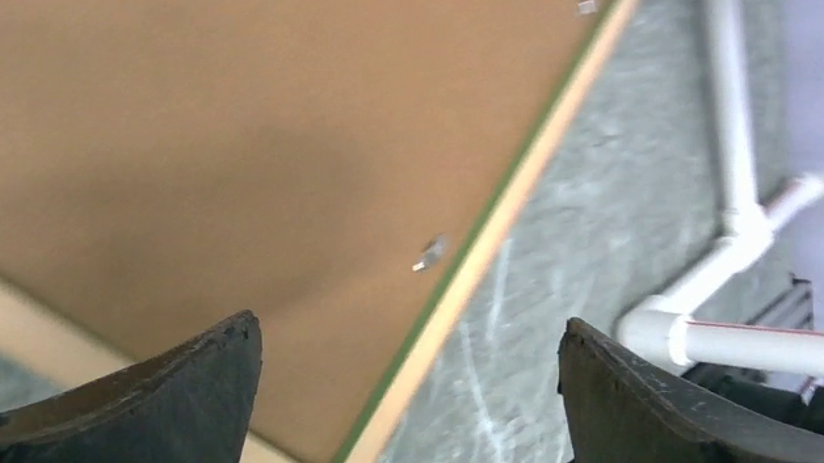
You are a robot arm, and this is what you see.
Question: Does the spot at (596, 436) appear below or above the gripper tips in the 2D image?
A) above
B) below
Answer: B) below

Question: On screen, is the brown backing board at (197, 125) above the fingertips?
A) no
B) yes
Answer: B) yes

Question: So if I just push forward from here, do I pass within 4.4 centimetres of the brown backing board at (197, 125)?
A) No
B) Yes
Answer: A) No

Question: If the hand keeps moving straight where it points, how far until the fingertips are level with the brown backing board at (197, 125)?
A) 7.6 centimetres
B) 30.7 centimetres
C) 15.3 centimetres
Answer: A) 7.6 centimetres

